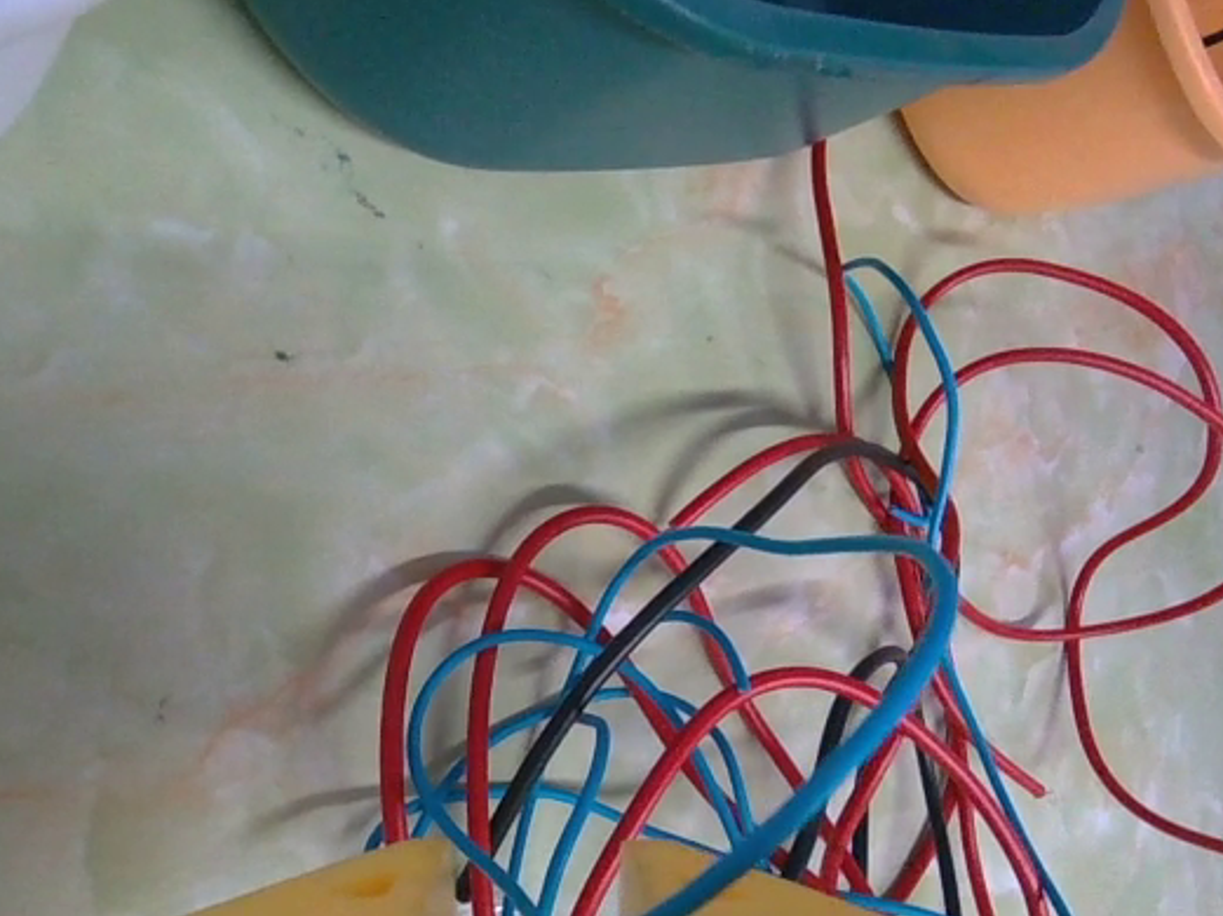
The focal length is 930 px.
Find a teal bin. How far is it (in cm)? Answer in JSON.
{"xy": [667, 71], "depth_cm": 11.4}
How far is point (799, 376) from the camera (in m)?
0.204
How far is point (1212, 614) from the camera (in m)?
0.322
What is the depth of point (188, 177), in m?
0.131
